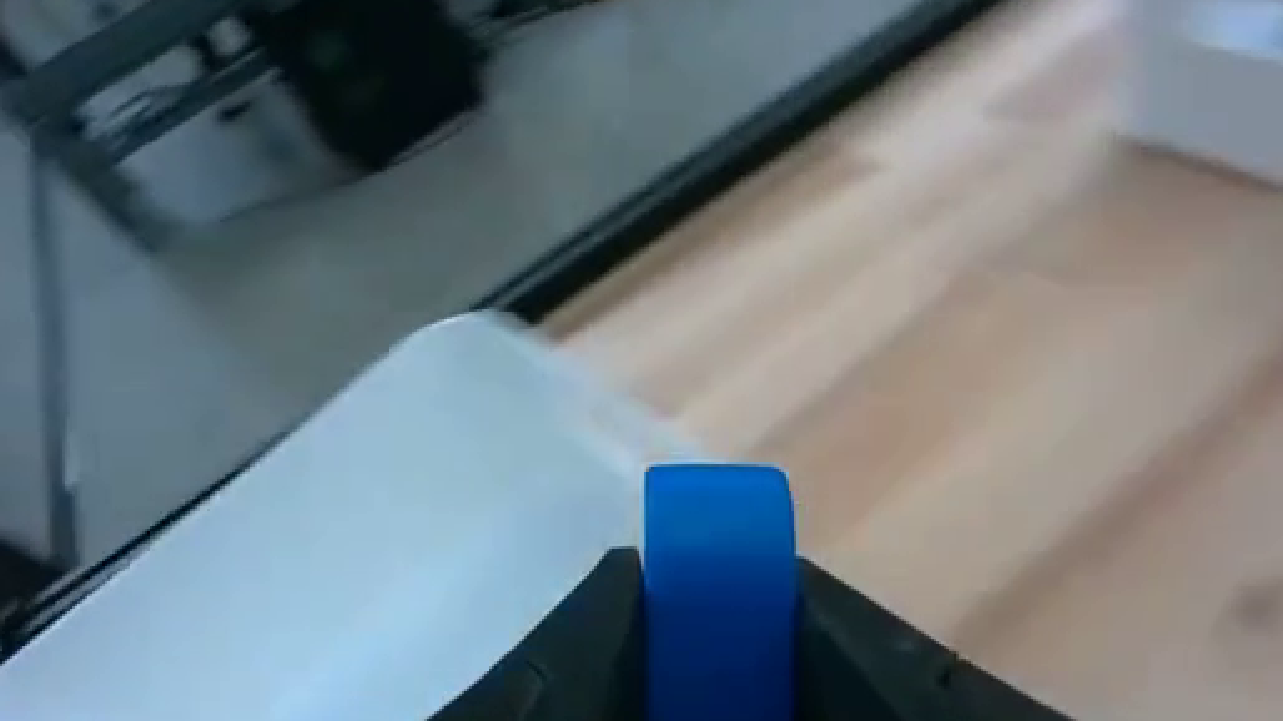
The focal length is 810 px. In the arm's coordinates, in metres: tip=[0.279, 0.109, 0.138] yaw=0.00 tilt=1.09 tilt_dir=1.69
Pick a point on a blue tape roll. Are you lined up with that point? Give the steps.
Blue tape roll: pixel (720, 614)
Spot straight below the gripper: (710, 590)
Gap right in the picture ≈ 0.003 m
Gap up in the picture ≈ -0.013 m
Picture right, in the arm's axes = (cos(yaw), sin(yaw)) = (cos(0.00), sin(0.00)) = (1.000, 0.000)
Picture up, in the arm's axes = (-sin(yaw), cos(yaw)) = (0.000, 1.000)
Move = gap right · picture right + gap up · picture up = 0.003 · (1.000, 0.000) + (-0.013) · (0.000, 1.000) = (0.003, -0.013) m
Goal = tip + move = (0.279, 0.109) + (0.003, -0.013) = (0.282, 0.096) m
Distance to move = √(0.003² + (-0.013)²) = 0.013 m
Lined up (within 0.02 m)? 0.013 < 0.02, so yes
